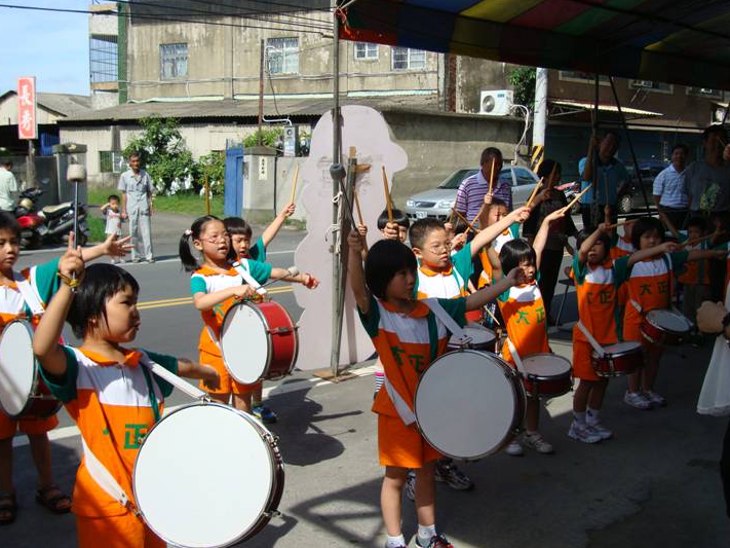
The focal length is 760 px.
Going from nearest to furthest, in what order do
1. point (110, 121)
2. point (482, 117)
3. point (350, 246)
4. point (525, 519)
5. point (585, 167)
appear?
1. point (350, 246)
2. point (525, 519)
3. point (585, 167)
4. point (482, 117)
5. point (110, 121)

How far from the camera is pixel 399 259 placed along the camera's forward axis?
333 centimetres

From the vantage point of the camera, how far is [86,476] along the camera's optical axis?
267 cm

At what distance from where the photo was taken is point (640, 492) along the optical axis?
14.2ft

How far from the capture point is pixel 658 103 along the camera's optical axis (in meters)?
29.9

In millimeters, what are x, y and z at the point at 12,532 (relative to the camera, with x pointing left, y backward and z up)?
(1750, -3791, -1281)

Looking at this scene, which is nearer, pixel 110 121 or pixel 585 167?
pixel 585 167

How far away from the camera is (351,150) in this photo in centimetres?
615

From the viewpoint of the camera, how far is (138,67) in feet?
112

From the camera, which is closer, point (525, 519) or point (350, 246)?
point (350, 246)

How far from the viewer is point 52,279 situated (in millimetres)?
3692

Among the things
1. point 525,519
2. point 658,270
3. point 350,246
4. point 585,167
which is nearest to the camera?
point 350,246

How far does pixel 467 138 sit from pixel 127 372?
21.1 meters

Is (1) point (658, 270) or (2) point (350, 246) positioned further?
(1) point (658, 270)

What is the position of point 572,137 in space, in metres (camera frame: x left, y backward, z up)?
(-7.09, -26.10, 4.67)

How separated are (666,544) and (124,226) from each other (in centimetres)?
1570

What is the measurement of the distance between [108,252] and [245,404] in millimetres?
1663

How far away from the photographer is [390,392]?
338 cm

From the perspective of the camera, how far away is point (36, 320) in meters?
3.66

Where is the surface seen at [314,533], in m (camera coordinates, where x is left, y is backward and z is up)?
(0.25, -3.81, -1.29)

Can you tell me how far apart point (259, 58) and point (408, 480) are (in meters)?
28.9

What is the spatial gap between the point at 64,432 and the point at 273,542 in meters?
2.13

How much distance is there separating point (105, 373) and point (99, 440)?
233 millimetres
